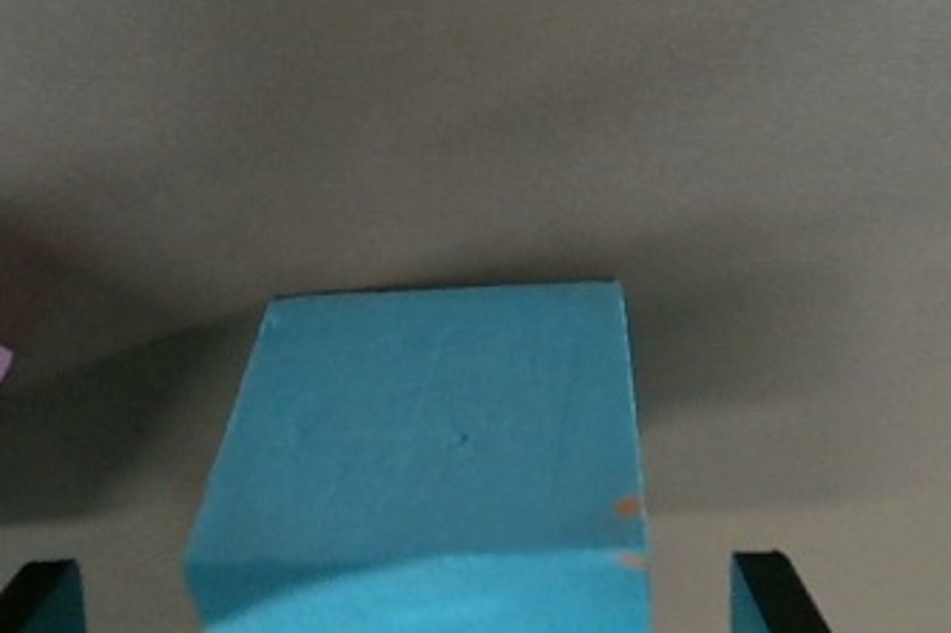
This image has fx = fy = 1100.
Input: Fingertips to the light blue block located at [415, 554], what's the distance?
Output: roughly 2.6 cm
